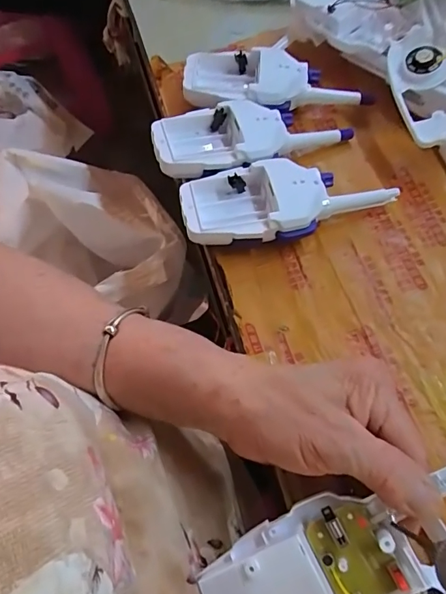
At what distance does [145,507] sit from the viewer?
221 mm

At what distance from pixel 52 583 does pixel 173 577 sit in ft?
0.296

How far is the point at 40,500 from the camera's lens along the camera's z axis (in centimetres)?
15.1

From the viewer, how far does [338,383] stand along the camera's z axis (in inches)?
8.60

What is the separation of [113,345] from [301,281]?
0.153 metres

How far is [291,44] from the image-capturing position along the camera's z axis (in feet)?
1.437

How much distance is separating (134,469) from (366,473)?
11.7 centimetres

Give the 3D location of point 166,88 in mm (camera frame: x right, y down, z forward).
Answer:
(-57, -209, 442)

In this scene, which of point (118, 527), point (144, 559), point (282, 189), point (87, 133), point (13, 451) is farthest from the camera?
point (87, 133)

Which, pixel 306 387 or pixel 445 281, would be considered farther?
pixel 445 281

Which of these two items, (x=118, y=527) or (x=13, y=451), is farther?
(x=118, y=527)

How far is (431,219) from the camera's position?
35.2 cm

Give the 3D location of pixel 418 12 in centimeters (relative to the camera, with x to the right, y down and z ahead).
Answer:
(16.4, -23.8, 36.8)

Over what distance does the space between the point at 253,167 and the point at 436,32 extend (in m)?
0.190

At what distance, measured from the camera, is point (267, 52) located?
0.399 meters

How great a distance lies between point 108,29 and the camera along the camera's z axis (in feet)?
2.421

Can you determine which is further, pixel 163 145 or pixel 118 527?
pixel 163 145

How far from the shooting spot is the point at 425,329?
311 millimetres

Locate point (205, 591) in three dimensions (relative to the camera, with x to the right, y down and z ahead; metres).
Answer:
(-0.009, 0.145, 0.217)

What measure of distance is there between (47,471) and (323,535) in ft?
0.460

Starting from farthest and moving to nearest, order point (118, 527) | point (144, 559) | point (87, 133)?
point (87, 133), point (144, 559), point (118, 527)

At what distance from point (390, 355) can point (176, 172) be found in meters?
0.212

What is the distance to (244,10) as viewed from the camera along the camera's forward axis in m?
0.504
